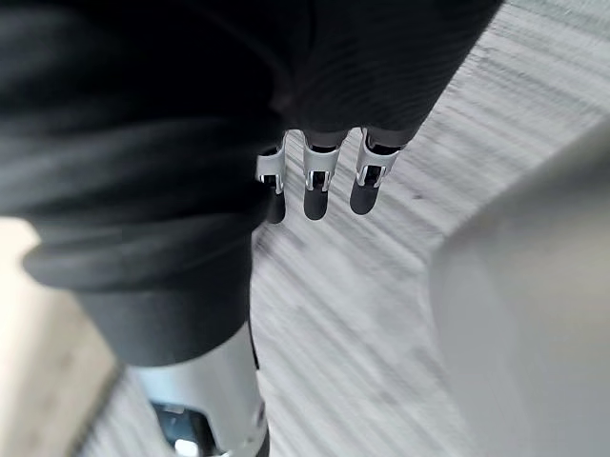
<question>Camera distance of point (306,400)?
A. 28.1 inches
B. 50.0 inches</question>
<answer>A</answer>
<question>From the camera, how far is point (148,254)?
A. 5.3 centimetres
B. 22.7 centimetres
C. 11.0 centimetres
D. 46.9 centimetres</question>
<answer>A</answer>
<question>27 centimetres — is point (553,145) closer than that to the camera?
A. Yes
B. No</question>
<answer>B</answer>
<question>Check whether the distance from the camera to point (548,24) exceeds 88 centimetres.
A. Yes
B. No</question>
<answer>B</answer>
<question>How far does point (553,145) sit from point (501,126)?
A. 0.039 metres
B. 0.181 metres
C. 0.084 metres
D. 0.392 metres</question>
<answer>C</answer>
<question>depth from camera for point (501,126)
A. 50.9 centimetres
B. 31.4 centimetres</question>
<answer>A</answer>
